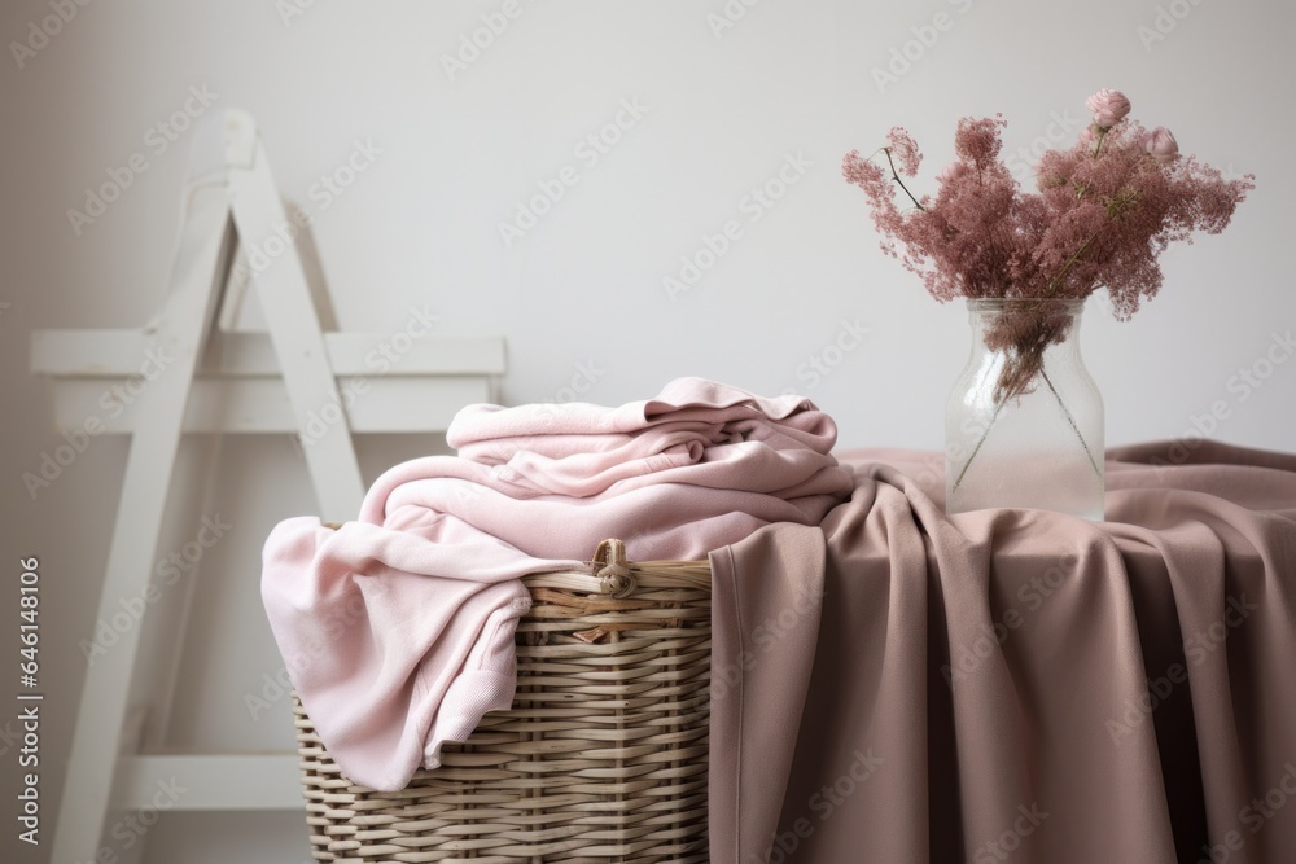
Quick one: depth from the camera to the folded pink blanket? 1.47 m.
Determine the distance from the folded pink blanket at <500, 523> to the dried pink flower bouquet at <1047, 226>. 0.57 m.
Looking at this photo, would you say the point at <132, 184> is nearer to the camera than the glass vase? No.
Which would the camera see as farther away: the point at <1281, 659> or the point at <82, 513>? The point at <82, 513>.
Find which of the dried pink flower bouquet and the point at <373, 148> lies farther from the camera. The point at <373, 148>.
